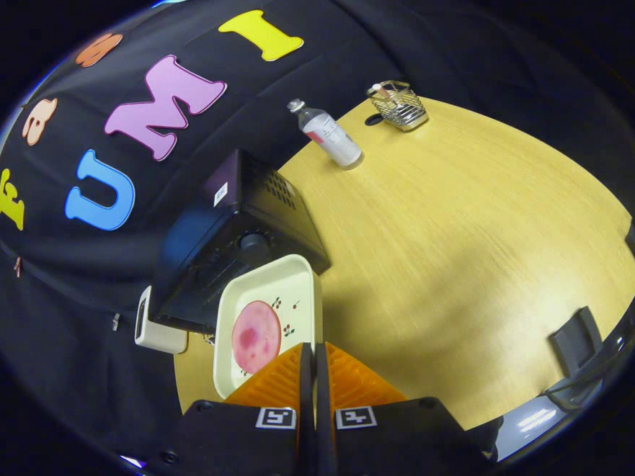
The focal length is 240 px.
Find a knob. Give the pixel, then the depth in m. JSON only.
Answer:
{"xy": [253, 242], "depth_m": 0.271}

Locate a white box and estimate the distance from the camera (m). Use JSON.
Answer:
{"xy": [156, 330], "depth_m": 0.522}

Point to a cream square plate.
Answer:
(285, 285)

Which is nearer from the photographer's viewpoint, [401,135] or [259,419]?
[259,419]

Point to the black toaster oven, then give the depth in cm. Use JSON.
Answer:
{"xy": [237, 212], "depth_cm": 25.5}

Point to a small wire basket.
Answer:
(399,106)

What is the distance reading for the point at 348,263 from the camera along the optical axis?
0.369 metres

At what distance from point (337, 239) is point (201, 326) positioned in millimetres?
334

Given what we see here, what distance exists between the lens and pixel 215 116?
0.612 meters

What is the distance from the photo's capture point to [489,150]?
0.935ft

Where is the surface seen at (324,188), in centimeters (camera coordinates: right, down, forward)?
(1.6, -12.4, 50.2)

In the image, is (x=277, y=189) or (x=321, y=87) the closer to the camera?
(x=277, y=189)

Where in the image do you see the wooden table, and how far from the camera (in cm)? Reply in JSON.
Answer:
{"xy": [457, 234], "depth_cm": 27.6}

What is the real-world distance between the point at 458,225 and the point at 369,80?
0.770 metres

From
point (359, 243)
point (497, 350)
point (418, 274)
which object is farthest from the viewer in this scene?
point (359, 243)

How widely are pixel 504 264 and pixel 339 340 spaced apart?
25.4 centimetres

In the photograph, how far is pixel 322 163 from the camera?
556mm

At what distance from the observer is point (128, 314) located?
0.759 meters

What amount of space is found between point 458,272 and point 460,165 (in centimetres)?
19.9

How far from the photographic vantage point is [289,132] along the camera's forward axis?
0.740 m

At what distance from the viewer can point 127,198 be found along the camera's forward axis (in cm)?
64.8

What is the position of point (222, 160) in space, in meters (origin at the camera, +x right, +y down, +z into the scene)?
(-0.322, -0.307, 0.723)

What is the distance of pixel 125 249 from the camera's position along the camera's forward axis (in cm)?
74.9
